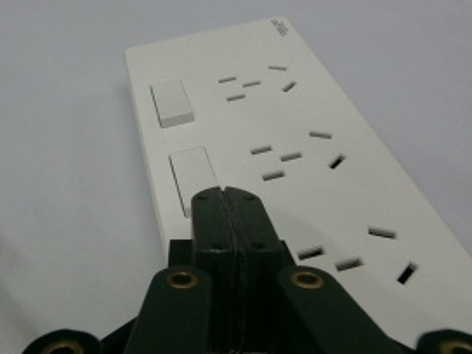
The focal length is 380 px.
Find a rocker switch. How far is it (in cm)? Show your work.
Pixel: (193, 179)
Edge pixels: (177, 185), (215, 173)
Size in pixels = √((215 − 177)² + (185 − 173)²) = 40 px
Actual size ≈ 1.4 cm
Depth = focal length × actual size / size in pixels = 380 × 1.4 / 40 = 13.3 cm
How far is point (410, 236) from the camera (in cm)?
11.1
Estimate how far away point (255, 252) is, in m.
0.077
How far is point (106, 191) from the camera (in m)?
0.165
